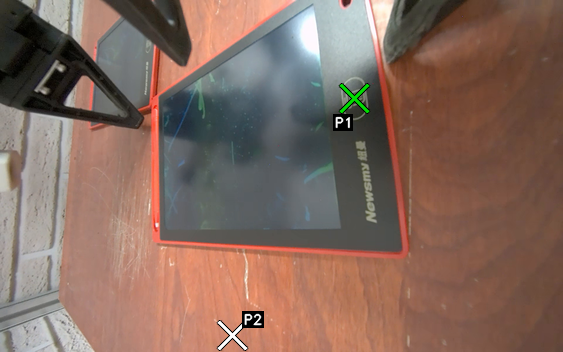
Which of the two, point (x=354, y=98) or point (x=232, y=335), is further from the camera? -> Point (x=232, y=335).
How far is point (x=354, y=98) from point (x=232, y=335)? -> 0.16 m.
